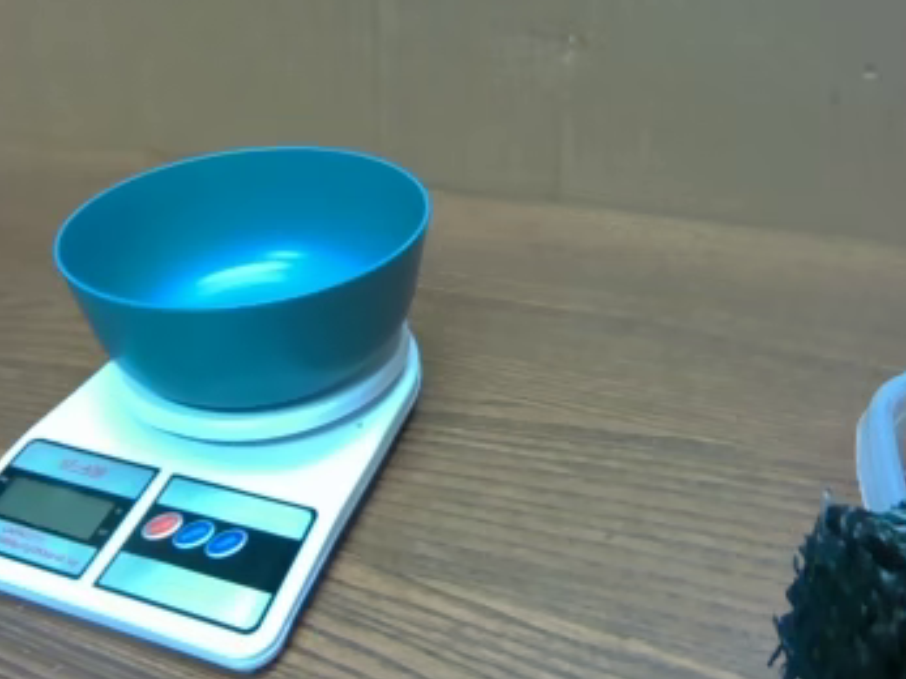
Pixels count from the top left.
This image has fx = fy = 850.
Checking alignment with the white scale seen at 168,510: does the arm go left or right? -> left
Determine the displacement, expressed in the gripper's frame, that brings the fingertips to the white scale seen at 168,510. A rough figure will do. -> left by 9 cm, then down by 17 cm, then forward by 19 cm
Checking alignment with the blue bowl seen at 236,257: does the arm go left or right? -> left
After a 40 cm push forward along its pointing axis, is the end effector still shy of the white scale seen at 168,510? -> no
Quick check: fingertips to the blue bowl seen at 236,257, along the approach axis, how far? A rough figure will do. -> 34 cm
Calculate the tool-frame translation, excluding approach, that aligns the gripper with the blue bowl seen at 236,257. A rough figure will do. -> left by 9 cm, then down by 13 cm
